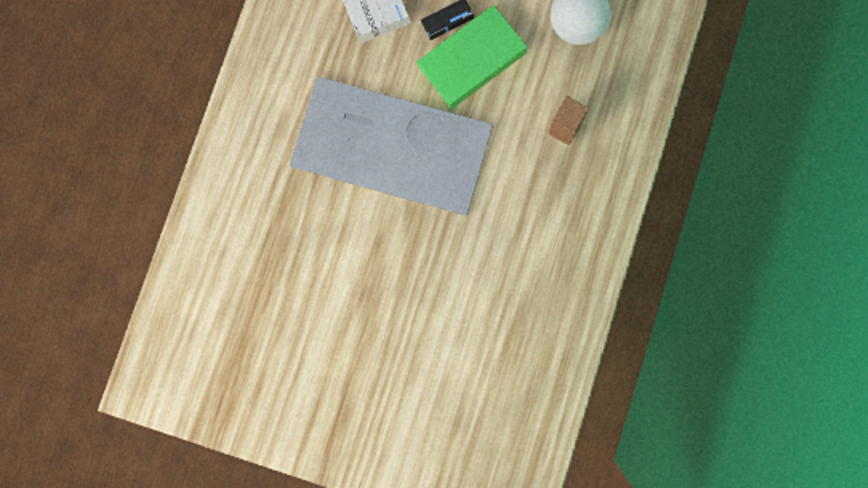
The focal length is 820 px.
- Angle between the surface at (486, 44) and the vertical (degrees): 90
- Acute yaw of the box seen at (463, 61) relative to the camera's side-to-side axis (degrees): 37
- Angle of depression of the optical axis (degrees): 84
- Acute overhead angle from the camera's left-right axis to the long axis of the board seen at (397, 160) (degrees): 16
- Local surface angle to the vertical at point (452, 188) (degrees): 90
